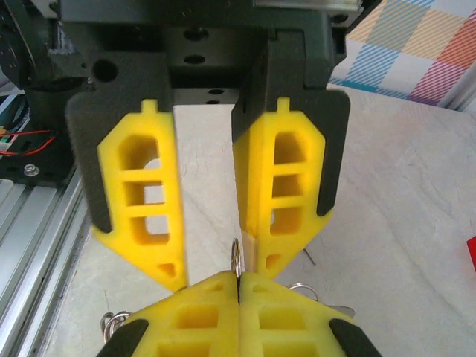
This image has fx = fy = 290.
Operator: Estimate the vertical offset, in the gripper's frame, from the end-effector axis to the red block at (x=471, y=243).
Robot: down 6.6 inches
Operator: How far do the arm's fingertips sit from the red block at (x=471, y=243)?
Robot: 16.6 inches
